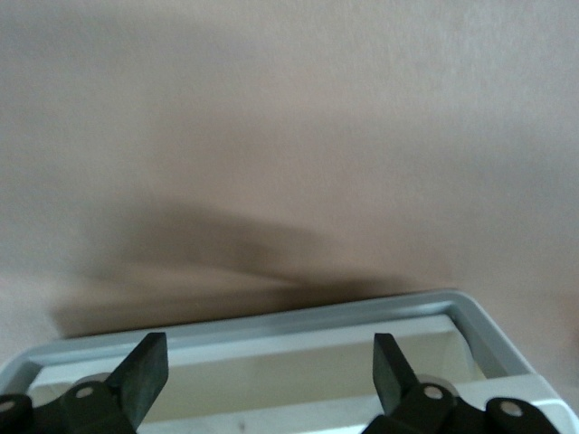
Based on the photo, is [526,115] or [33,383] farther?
[33,383]

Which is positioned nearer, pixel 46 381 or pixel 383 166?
pixel 383 166

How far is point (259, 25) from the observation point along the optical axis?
5.84 inches

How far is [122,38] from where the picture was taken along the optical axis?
148 mm

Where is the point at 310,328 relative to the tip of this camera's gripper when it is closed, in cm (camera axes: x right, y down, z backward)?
(2.1, 0.3, -4.7)

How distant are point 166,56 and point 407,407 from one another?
16.1 centimetres

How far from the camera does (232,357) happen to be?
203 millimetres

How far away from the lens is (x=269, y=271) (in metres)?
0.211

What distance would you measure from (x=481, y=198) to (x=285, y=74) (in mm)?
126

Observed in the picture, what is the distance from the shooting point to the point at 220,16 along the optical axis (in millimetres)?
146

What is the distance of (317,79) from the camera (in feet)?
0.525

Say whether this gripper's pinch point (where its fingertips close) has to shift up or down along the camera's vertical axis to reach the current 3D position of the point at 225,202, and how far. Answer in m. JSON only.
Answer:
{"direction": "up", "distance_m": 0.072}

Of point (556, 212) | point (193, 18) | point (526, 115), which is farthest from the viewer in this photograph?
point (556, 212)

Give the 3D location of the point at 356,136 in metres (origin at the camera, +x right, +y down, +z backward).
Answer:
(0.032, -0.042, -0.174)

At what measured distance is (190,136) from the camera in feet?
0.556

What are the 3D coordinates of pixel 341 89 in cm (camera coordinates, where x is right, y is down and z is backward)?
(2.3, -6.1, -16.3)

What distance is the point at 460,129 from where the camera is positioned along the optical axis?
0.174 meters

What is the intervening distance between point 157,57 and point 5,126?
80 mm

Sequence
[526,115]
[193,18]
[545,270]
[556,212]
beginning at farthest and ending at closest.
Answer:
1. [545,270]
2. [556,212]
3. [526,115]
4. [193,18]

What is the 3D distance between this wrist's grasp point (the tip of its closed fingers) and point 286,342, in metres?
0.044

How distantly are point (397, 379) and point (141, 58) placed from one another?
0.536 ft

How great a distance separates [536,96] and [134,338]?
26.0 cm

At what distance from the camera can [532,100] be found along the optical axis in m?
0.169

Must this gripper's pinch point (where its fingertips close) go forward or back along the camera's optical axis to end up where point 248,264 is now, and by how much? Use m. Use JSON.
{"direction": "forward", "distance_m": 0.043}

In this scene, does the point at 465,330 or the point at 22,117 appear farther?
the point at 465,330

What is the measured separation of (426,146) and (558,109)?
0.066m

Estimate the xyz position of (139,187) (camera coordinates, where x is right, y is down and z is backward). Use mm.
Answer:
(-79, -17, -181)
